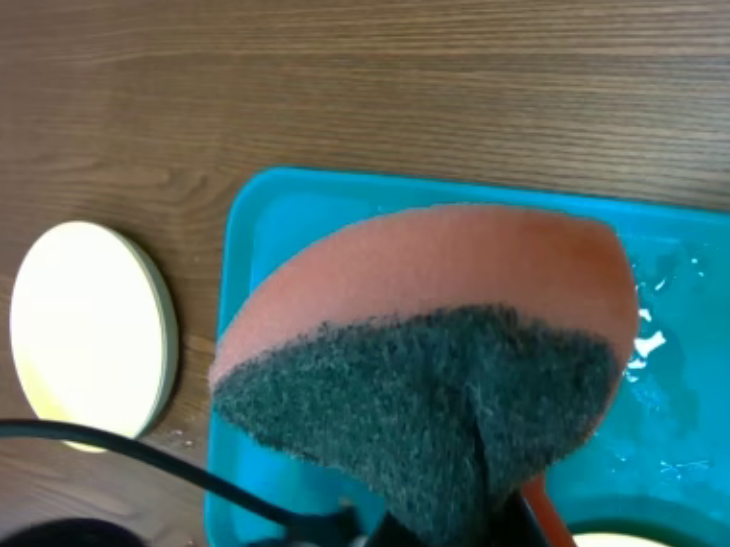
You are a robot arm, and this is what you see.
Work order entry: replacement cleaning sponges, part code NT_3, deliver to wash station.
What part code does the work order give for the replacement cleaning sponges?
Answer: The part code for the sponges is NT_3.
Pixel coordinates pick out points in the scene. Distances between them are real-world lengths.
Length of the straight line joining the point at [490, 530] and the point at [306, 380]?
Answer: 3 centimeters.
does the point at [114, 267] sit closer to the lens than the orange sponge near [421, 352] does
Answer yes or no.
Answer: No.
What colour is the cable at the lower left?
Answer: The cable is black.
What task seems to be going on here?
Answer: Cleaning or wiping with a sponge
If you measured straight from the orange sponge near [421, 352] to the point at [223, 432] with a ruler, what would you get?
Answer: 43 centimeters.
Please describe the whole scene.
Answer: A two-layer sponge, orange-pink on one side and dark green and rough on the other, is close to the camera above a wet blue tray. The tray is on a brown wood-grain surface, with a pale round object to its left. A black cable crosses the lower left corner.
